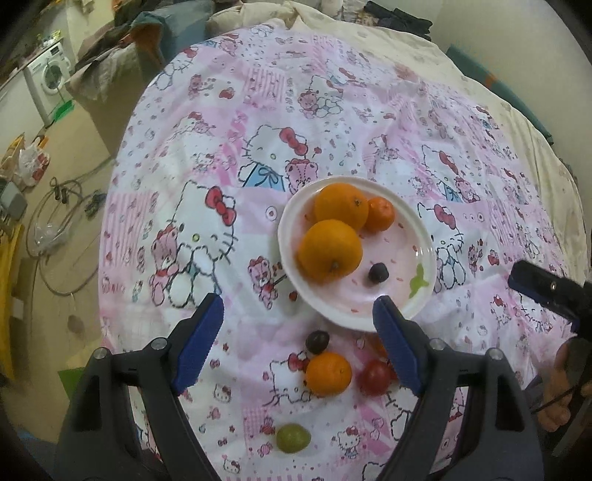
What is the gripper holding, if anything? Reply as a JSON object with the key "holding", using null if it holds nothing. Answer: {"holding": null}
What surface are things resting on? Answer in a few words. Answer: A pink Hello Kitty print cloth
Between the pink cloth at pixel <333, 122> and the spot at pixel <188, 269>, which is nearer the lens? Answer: The spot at pixel <188, 269>.
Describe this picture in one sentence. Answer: An open black gripper with blue pads reaches over a cartoon-print cloth with a white plate and several round orange, red, green and dark fruits on and around it, while a hand is visible at the right edge.
